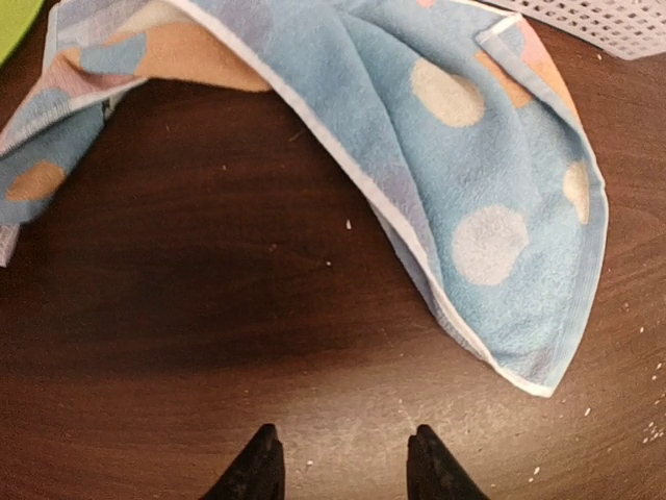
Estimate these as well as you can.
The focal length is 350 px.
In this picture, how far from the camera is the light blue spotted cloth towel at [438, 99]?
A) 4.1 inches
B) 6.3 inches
B) 6.3 inches
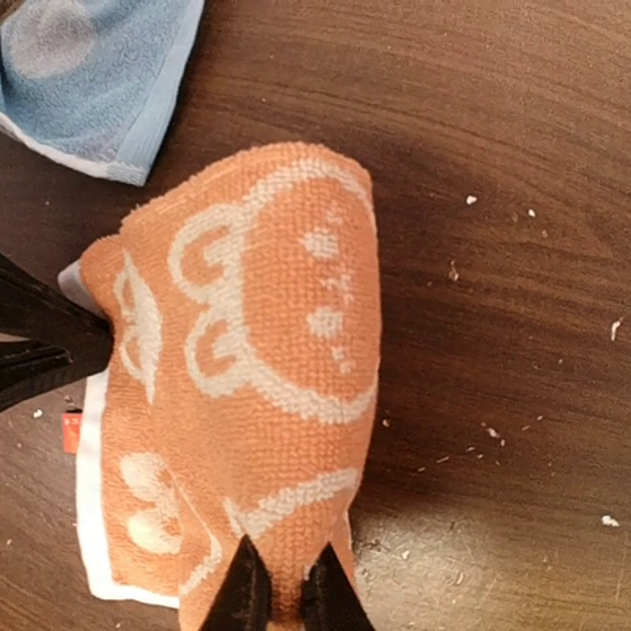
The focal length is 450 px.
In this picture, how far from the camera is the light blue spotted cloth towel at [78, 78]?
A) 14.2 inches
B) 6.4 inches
B) 6.4 inches
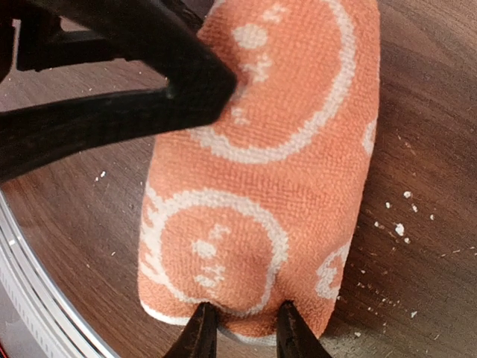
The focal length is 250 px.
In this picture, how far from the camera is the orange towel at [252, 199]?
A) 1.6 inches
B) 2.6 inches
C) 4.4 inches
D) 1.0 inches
B) 2.6 inches
